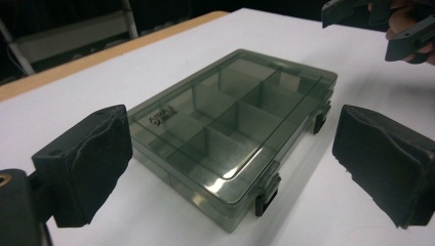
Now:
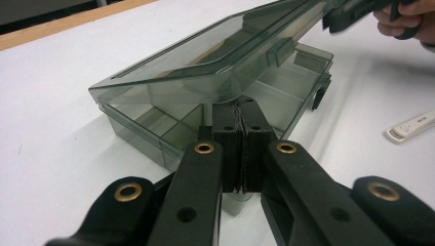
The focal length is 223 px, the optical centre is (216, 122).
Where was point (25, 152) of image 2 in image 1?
hidden
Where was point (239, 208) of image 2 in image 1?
[234, 225]
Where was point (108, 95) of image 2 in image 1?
moved
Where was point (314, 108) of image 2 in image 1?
[315, 132]
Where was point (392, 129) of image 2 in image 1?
hidden
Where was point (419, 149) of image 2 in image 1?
hidden
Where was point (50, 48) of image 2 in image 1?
[85, 80]
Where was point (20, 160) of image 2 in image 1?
hidden
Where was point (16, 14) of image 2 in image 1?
[63, 48]
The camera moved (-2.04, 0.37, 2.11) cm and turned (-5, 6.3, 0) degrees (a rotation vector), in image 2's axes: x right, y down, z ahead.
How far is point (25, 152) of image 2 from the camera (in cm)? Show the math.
Match in image 1: hidden, so can't triangulate
Depth by eye ≈ 17.6 cm
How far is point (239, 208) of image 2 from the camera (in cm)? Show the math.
Match in image 1: (234, 225)
Lens distortion: small
Corrected for the turn = (234, 225) rotated by (5, -6.3, 0) degrees = (209, 202)
Disparity in x = 209 − 239 = -30 px
Pixels from centre = 209 − 216 = -7 px
Depth = (focal length × move right − pixels from centre × move ahead) ÷ disparity = (223 × (-2.04) − (-7) × 2.11) ÷ (-30) = (-454.92 − (-14.77)) ÷ (-30) = -440.15 ÷ (-30) = 14.7 cm
